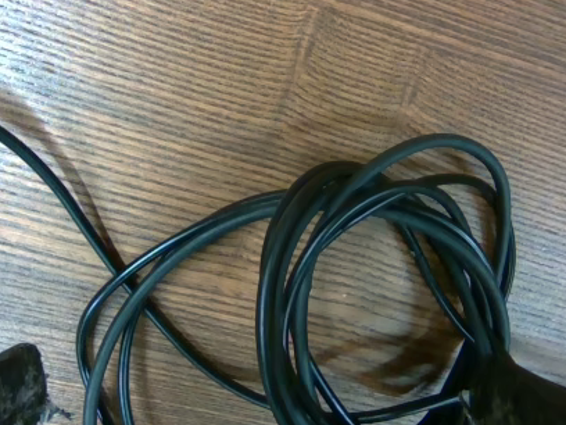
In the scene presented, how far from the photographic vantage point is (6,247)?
131 millimetres

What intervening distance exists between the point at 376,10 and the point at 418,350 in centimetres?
11.3

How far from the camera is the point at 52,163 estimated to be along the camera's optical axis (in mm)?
130

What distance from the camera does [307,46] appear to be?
137 millimetres

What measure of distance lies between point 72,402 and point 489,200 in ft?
0.496

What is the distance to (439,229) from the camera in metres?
0.135

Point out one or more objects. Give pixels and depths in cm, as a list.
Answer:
- coil [373,268]: 15.1 cm

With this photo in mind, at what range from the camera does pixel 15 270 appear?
13.2 centimetres

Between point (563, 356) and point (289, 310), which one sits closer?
point (289, 310)

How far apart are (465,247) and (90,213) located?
0.113 m

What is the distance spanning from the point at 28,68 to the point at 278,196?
8.1 centimetres

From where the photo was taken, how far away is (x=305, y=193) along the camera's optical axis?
12.2cm

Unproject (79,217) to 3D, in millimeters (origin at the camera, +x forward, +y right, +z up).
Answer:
(126, -58, -1)

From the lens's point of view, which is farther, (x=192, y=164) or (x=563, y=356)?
(x=563, y=356)

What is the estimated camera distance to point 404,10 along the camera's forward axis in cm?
14.1

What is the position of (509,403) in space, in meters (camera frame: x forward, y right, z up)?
(0.084, 0.042, -0.035)

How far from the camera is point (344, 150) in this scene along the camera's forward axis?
0.144 meters

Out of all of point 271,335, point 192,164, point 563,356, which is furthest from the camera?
point 563,356
